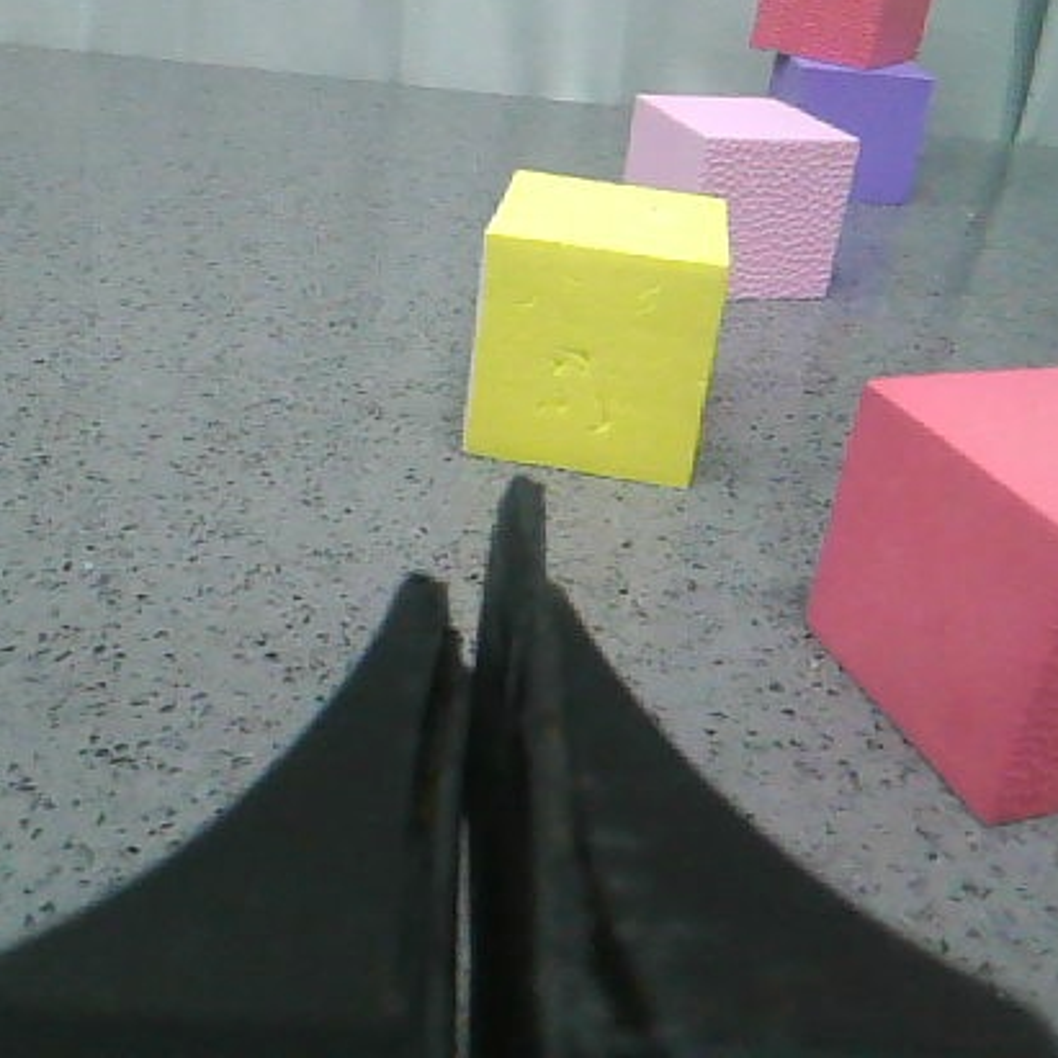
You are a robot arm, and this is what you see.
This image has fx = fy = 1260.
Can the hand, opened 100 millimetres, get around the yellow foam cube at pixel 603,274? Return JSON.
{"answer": true}
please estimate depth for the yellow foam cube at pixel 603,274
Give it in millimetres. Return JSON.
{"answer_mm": 303}
